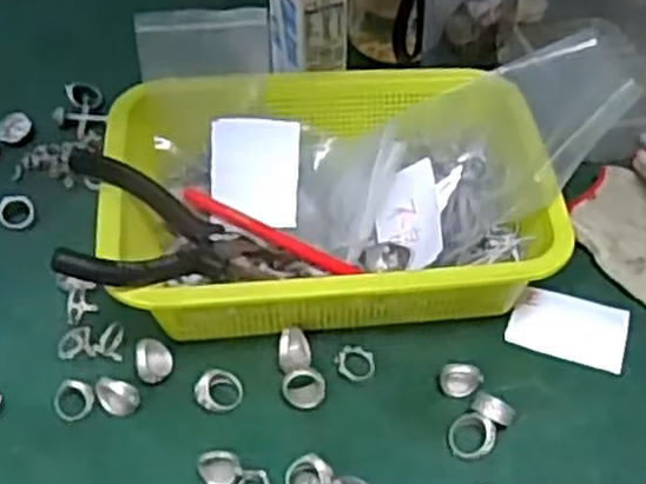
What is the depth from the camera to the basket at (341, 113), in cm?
55.8
